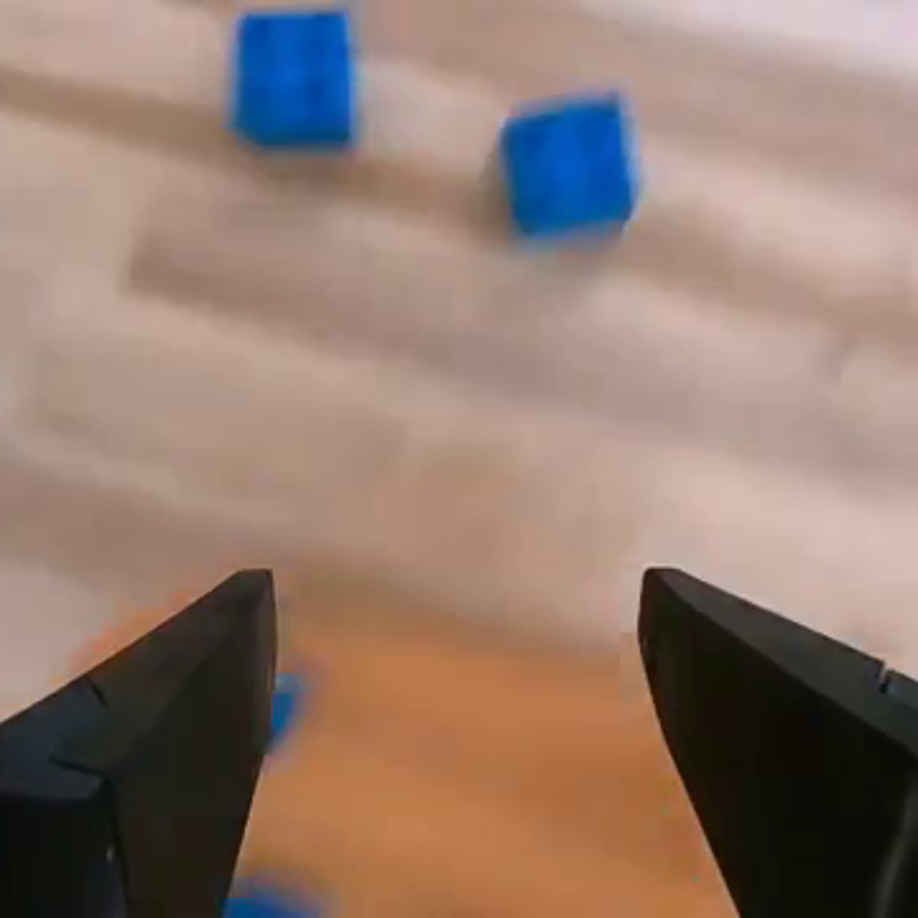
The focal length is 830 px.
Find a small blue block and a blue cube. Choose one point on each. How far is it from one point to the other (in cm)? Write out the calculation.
Small blue block: pixel (291, 47), depth ≈ 23.0 cm
Blue cube: pixel (564, 138), depth ≈ 22.7 cm
Offset in the image plane ≈ 8.0 cm
Depth offset = 23.0 - 22.7 = 0.3 cm
Total distance = √(offset in the image plane² + depth offset²) = √(8.0² + 0.3²) = 8.0 cm
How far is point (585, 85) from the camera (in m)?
0.247
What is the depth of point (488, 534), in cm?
24.8
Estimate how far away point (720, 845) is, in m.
0.087
